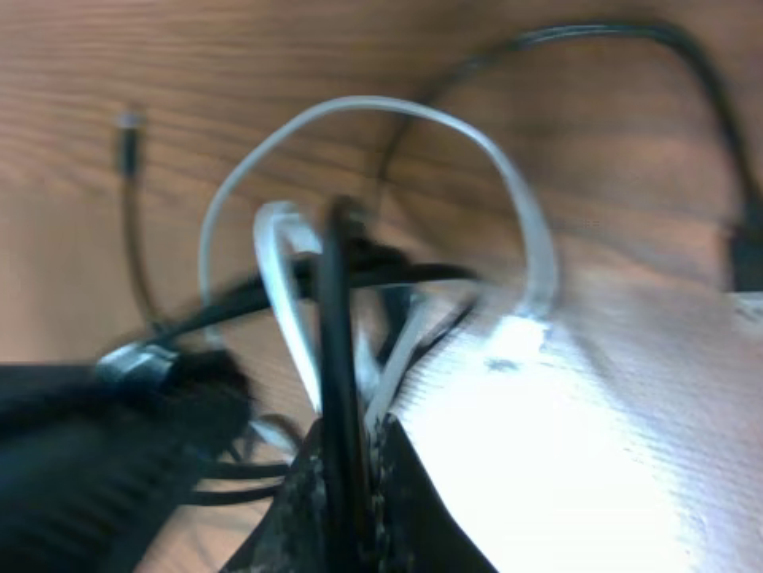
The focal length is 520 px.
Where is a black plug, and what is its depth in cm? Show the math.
Pixel: (757, 239)
Endpoints: (756, 198), (760, 334)
Apparent size = √((760 − 756)² + (334 − 198)²) = 136 px
Actual size ≈ 4.5 cm
Depth = focal length × actual size ÷ apparent size = 520 × 4.5 ÷ 136 = 17.2 cm
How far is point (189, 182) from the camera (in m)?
0.312
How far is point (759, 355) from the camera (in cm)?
16.9
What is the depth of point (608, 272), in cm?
19.1
